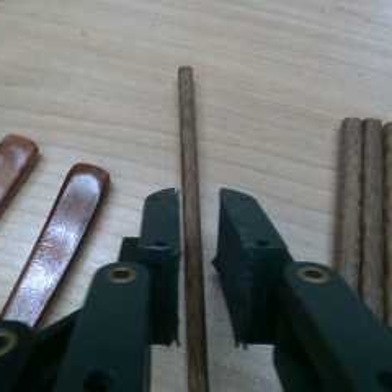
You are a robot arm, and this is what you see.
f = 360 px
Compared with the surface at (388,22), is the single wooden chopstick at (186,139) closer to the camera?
Yes
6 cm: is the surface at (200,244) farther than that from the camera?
Yes
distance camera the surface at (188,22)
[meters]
Depth: 0.177 m.
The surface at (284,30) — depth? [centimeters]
17.5 cm from the camera.
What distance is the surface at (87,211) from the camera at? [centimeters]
Approximately 11.8 cm.
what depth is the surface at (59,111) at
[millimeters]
About 147 mm.
